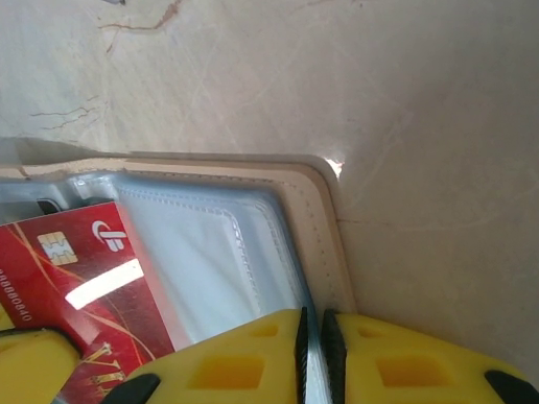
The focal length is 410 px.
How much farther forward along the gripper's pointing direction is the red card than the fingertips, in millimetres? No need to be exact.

I'd say 30 mm.

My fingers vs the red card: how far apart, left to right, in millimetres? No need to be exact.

About 77 mm left, I think.

